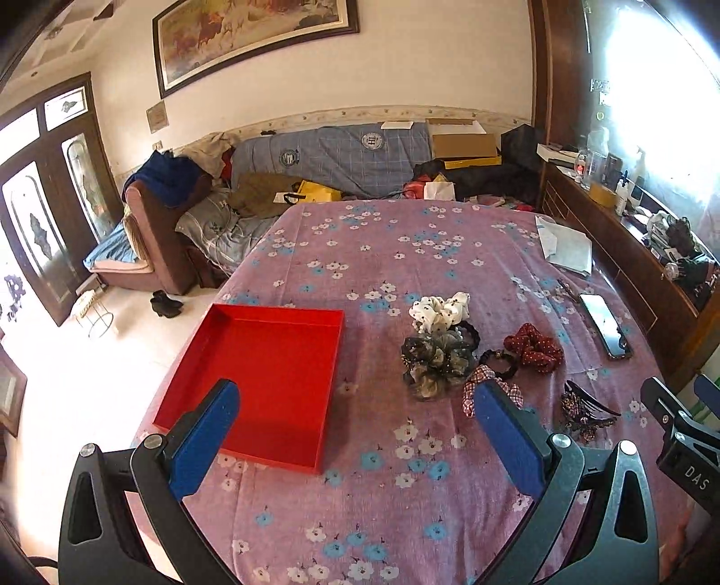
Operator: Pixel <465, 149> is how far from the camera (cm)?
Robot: 117.9
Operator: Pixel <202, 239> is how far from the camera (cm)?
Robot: 151.6
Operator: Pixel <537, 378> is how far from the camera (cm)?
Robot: 32.9
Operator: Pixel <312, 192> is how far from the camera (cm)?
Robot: 158.3
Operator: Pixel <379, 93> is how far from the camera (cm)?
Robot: 150.2
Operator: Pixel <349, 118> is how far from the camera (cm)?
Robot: 164.7
